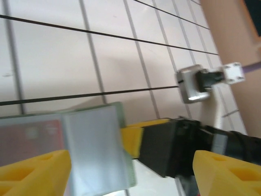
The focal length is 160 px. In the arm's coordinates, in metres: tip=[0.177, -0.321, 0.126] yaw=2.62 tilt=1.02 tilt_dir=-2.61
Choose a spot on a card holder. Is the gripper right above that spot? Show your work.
Card holder: at (96, 151)
Going straight down, the gripper lands at: (65, 159)
Error right in the picture ≈ 0.029 m
Error up in the picture ≈ 0.009 m
Picture right, in the arm's axes = (cos(yaw), sin(yaw)) = (cos(2.62), sin(2.62)) = (-0.867, 0.498)
Picture up, in the arm's axes = (-sin(yaw), cos(yaw)) = (-0.498, -0.867)
Move = error right × picture right + error up × picture up = 0.029 × (-0.867, 0.498) + 0.009 × (-0.498, -0.867) = (-0.030, 0.007) m
Target = tip + move = (0.177, -0.321) + (-0.030, 0.007) = (0.147, -0.314) m
Distance to move = √((-0.030)² + 0.007²) = 0.031 m
Lined up (within 0.02 m)? 0.031 ≥ 0.02, so no
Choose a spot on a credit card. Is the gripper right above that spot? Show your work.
Credit card: at (33, 136)
Going straight down, the gripper lands at: (65, 159)
Error right in the picture ≈ -0.037 m
Error up in the picture ≈ 0.020 m
Picture right, in the arm's axes = (cos(yaw), sin(yaw)) = (cos(2.62), sin(2.62)) = (-0.867, 0.498)
Picture up, in the arm's axes = (-sin(yaw), cos(yaw)) = (-0.498, -0.867)
Move = error right × picture right + error up × picture up = -0.037 × (-0.867, 0.498) + 0.020 × (-0.498, -0.867) = (0.022, -0.036) m
Target = tip + move = (0.177, -0.321) + (0.022, -0.036) = (0.199, -0.357) m
Distance to move = √(0.022² + (-0.036)²) = 0.042 m
Lined up (within 0.02 m)? 0.042 ≥ 0.02, so no
